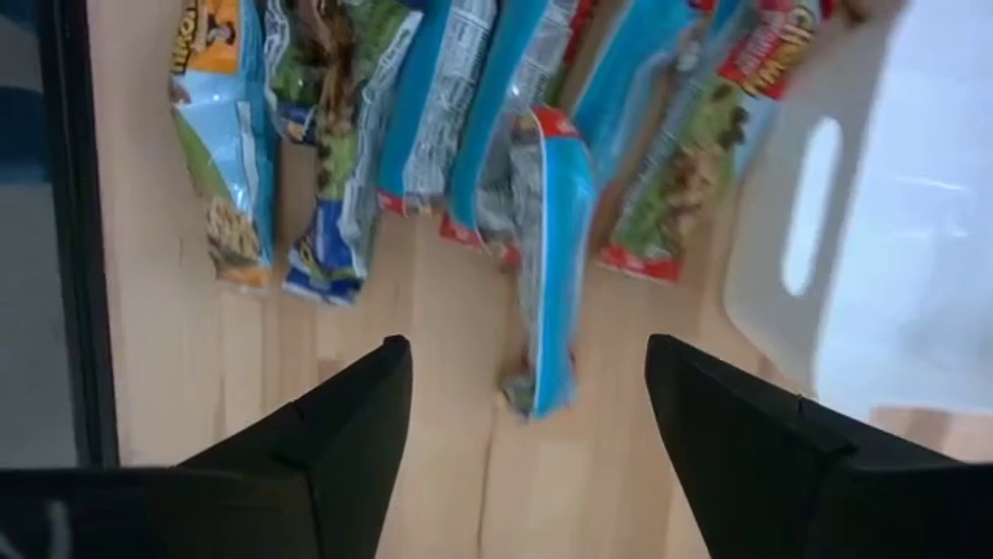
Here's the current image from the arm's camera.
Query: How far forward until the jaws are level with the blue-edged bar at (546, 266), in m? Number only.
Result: 0.077
